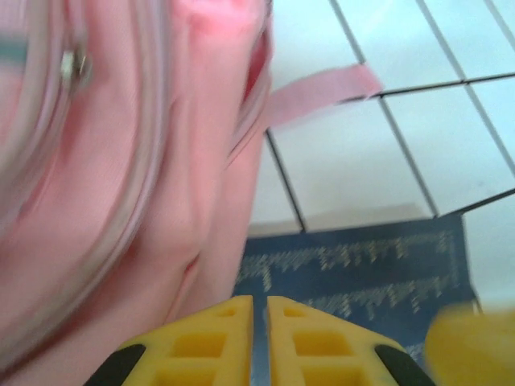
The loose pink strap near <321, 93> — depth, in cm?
21.9 centimeters.
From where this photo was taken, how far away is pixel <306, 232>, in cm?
17.2 centimeters.
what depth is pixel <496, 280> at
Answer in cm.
21.4 centimeters.
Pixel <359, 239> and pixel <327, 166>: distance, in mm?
50 millimeters.
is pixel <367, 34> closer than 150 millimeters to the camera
Nope.
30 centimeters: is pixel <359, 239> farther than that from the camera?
Nope.
